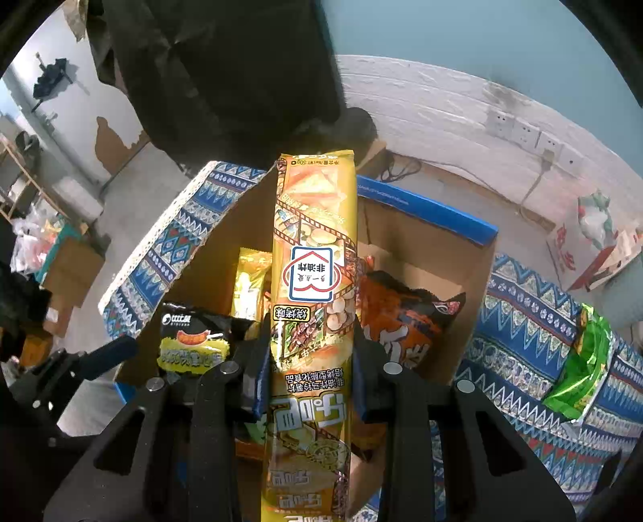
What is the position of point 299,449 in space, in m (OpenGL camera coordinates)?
(-0.005, -0.077, -0.080)

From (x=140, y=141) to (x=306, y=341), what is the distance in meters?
2.577

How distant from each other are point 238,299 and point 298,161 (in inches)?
6.01

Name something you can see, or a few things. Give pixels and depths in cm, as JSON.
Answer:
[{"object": "cardboard box", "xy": [426, 249], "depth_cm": 23.2}, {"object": "long yellow snack pack", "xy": [314, 257], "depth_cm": 10.3}]

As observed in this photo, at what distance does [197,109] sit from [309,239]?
0.554m

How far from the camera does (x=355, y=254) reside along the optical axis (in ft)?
0.348

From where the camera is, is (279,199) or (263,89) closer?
(279,199)

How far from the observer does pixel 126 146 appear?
1.650 meters

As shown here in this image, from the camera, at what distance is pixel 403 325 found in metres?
0.178

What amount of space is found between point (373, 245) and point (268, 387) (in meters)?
0.243

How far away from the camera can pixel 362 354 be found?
0.087 metres

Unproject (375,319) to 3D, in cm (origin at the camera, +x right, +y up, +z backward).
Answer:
(5.2, -4.9, -19.3)

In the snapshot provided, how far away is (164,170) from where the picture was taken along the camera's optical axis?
135.6cm

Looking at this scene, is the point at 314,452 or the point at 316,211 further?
the point at 316,211

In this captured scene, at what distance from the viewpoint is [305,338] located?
0.092 m

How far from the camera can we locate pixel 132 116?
60.49 inches

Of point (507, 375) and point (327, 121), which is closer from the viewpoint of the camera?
point (507, 375)

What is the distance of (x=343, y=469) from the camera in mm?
77
